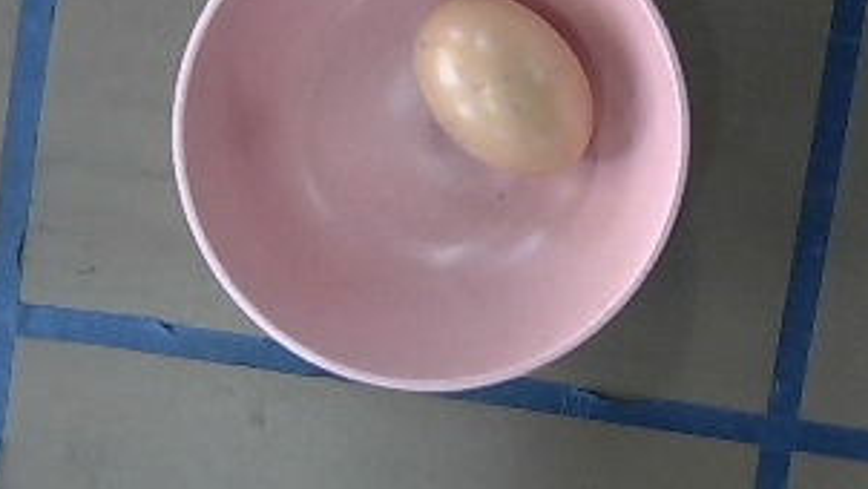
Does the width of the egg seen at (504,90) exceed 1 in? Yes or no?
yes

